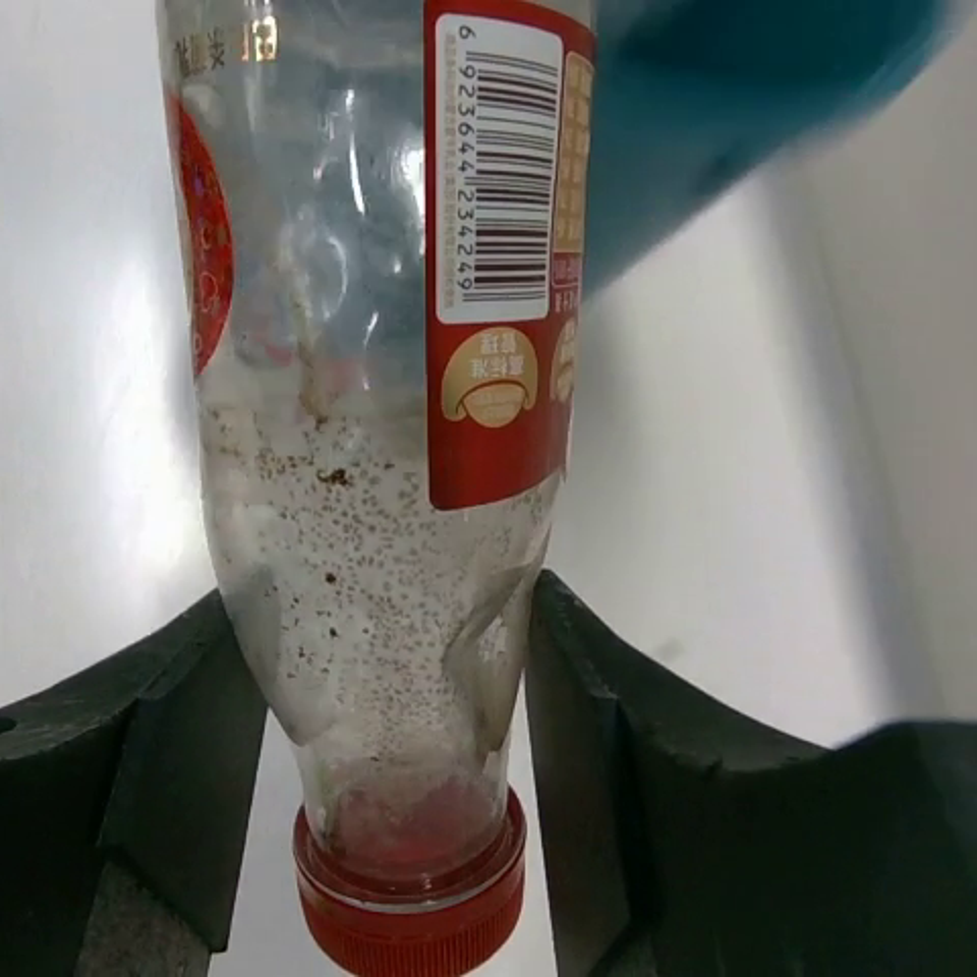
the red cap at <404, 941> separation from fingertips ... 58 millimetres.
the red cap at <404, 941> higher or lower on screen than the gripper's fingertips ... Lower.
